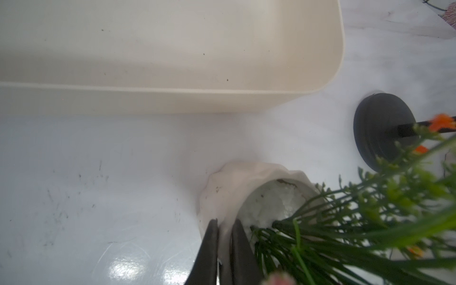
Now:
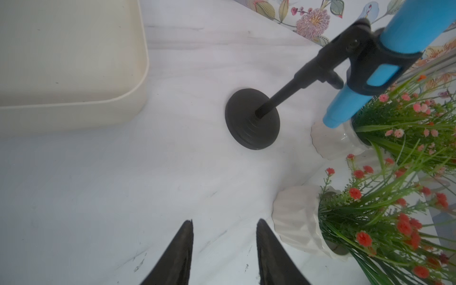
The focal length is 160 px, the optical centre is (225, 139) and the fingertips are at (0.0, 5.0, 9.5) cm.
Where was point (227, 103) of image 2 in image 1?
[359, 107]
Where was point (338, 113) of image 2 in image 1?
out of view
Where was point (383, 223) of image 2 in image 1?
out of view
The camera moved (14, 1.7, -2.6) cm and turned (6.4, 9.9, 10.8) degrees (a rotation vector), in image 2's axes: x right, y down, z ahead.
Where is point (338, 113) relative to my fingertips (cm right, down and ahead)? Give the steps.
Same point in image 1: out of view, so can't triangulate
Depth by eye ≈ 20.6 cm
Right of the camera ≈ 14.6 cm
Down from the camera ≈ -3.1 cm
Offset = (right, down, depth) - fingertips = (14.6, -3.1, 20.6) - (0.0, 5.0, 9.5) = (14.6, -8.1, 11.1) cm
Between the fingers? no
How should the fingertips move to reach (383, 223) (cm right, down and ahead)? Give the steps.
Same point in image 1: out of view, so can't triangulate
Depth by eye ≈ 15.3 cm
Right of the camera ≈ 15.2 cm
Down from the camera ≈ 7.6 cm
Offset = (right, down, depth) - fingertips = (15.2, 7.6, 15.3) - (0.0, 5.0, 9.5) = (15.2, 2.6, 5.8) cm
Between the fingers? no
